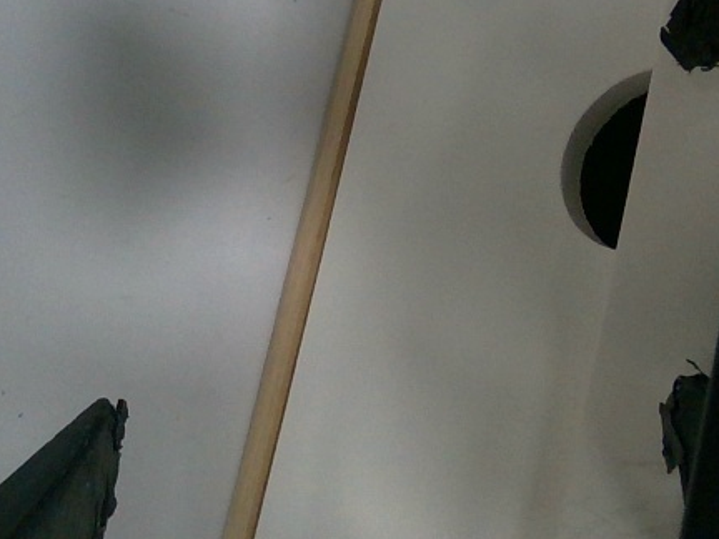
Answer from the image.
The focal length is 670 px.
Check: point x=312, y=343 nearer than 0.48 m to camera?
Yes
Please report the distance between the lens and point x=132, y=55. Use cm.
Maybe 19.1 cm.
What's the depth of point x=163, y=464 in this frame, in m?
Depth: 0.208 m.
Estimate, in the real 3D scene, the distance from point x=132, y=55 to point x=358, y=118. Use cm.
Estimated: 7.5 cm.
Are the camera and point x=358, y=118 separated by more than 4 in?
Yes
